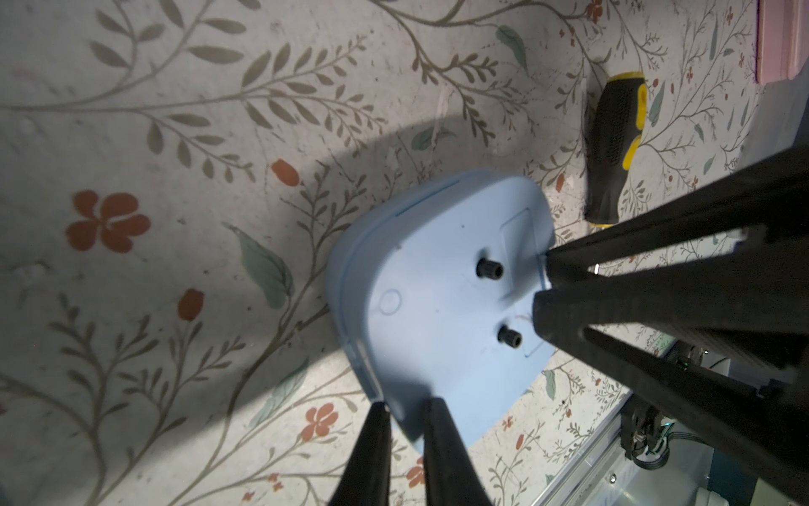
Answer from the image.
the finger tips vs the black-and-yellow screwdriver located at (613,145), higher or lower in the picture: lower
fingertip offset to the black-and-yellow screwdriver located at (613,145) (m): right: 0.123, then up: 0.066, then forward: 0.112
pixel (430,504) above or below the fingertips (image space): below
